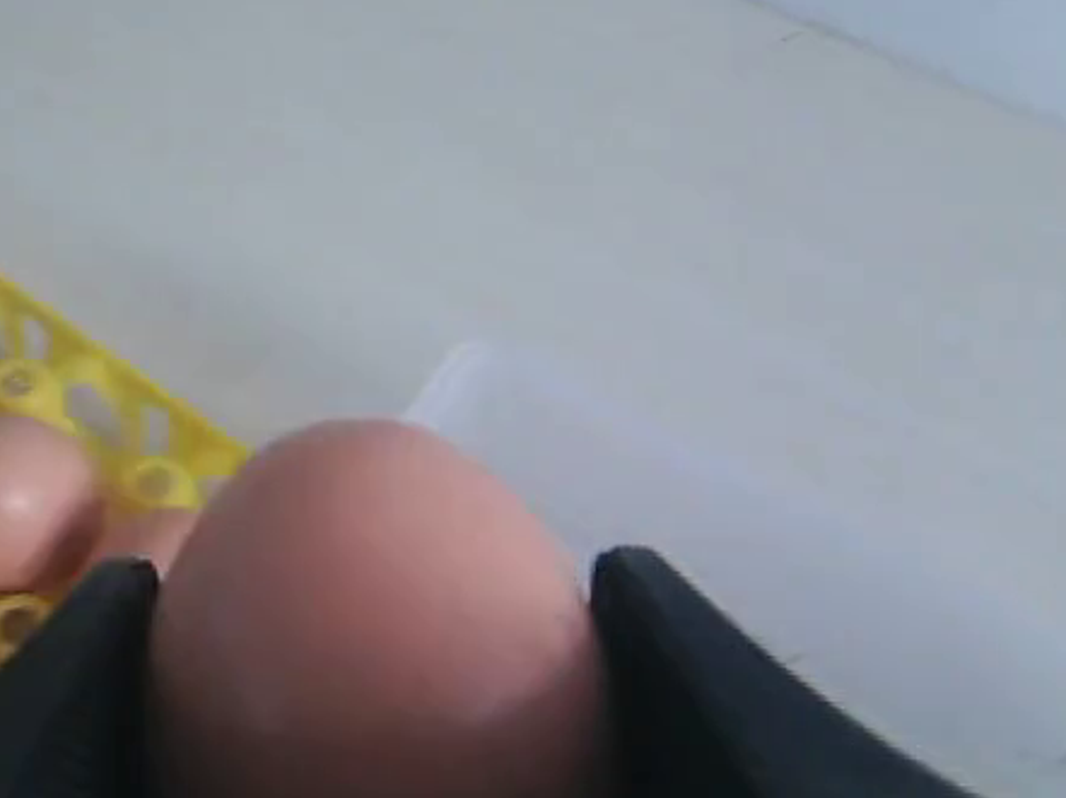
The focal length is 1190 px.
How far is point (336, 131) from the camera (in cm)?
43.2
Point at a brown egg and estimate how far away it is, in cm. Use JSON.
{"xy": [387, 726], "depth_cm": 8.9}
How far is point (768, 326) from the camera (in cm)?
39.3
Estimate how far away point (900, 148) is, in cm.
44.6
